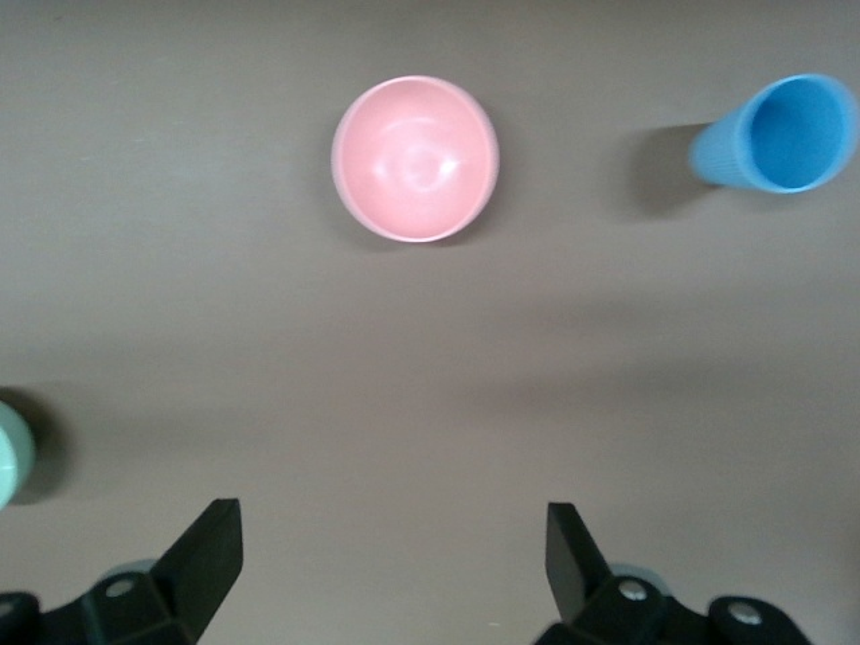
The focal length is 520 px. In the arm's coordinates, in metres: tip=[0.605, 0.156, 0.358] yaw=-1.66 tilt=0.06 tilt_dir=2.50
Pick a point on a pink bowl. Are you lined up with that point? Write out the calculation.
Pink bowl: at (417, 148)
Where the gripper would land: (430, 324)
Gap right in the image ≈ -0.009 m
Gap up in the image ≈ 0.167 m
Image right, in the arm's axes = (cos(yaw), sin(yaw)) = (cos(-1.66), sin(-1.66)) = (-0.089, -0.996)
Image up, in the arm's axes = (-sin(yaw), cos(yaw)) = (0.996, -0.089)
Move = gap right × image right + gap up × image up = -0.009 × (-0.089, -0.996) + 0.167 × (0.996, -0.089) = (0.167, -0.006) m
Target = tip + move = (0.605, 0.156) + (0.167, -0.006) = (0.772, 0.150) m
Distance to move = √(0.167² + (-0.006)²) = 0.167 m
Lined up (within 0.02 m)? 0.167 ≥ 0.02, so no
